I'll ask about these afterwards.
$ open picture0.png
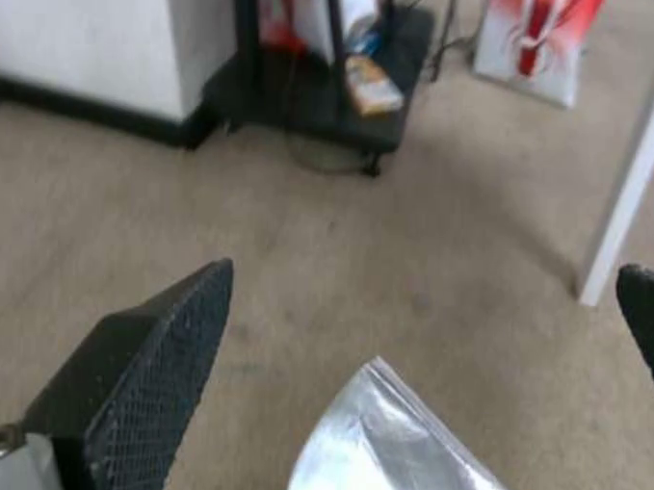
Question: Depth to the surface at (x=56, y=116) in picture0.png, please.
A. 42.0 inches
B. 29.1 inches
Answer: A

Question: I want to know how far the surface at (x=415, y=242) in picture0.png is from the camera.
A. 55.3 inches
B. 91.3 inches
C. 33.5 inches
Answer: C

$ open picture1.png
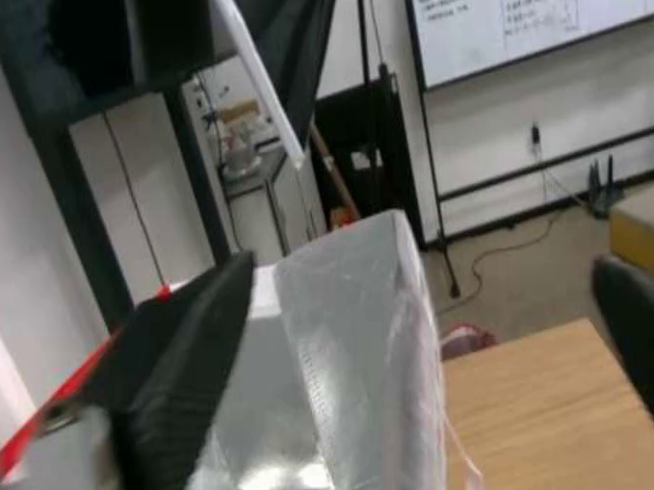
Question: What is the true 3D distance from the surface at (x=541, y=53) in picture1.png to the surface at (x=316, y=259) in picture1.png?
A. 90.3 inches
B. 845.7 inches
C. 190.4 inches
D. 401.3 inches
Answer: A

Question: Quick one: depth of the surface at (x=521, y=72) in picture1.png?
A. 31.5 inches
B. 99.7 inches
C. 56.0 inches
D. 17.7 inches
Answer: B

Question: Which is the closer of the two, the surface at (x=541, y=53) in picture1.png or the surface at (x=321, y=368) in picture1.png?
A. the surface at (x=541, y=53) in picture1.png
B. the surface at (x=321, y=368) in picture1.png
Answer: B

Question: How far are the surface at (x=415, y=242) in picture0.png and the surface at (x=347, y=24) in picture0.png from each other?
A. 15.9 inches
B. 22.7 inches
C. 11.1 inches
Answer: A

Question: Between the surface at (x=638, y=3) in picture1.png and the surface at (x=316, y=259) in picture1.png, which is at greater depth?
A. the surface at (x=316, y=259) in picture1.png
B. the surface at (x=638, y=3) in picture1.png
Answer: B

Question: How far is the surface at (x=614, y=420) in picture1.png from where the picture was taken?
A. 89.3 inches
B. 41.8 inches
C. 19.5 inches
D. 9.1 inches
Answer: C

